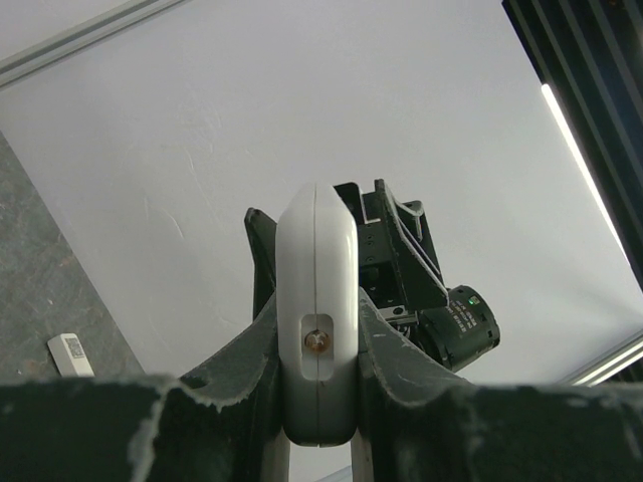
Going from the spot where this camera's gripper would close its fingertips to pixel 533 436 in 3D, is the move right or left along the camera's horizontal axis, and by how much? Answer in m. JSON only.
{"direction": "right", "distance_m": 0.016}

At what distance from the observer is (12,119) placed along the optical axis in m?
0.74

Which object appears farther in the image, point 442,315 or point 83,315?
point 83,315

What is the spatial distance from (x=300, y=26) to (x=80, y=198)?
502mm

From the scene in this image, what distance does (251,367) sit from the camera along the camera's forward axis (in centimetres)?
8.3

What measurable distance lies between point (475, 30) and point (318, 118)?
35.7 centimetres

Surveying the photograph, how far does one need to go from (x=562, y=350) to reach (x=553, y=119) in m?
0.47

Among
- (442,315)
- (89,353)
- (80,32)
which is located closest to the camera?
(442,315)

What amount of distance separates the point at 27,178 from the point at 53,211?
66mm

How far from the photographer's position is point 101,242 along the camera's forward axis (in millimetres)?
765

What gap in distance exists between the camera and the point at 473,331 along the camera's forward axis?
12.63 inches

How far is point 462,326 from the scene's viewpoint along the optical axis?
0.32 meters

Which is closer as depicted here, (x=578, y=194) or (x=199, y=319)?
(x=199, y=319)

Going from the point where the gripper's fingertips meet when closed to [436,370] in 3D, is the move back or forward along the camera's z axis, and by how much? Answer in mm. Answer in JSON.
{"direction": "back", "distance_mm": 69}

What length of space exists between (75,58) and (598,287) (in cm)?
108.8

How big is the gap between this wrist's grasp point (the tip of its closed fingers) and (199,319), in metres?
0.69

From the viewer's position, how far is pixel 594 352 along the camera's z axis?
2.900 ft

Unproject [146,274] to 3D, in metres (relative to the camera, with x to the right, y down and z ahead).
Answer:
(-0.312, 0.060, 0.775)

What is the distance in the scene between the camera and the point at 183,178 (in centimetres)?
78.3

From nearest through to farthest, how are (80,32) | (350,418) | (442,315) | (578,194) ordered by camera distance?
1. (350,418)
2. (442,315)
3. (80,32)
4. (578,194)

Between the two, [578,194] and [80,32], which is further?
[578,194]

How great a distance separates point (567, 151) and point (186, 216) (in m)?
0.76

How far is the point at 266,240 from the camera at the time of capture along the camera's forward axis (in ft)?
0.70

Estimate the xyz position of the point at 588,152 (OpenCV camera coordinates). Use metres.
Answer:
(1.378, -0.459, 2.211)

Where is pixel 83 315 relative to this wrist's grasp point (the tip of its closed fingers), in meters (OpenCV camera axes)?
(-0.357, 0.094, 0.504)

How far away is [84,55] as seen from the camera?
2.494 ft

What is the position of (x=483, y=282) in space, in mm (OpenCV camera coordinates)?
(319, 82, 848)
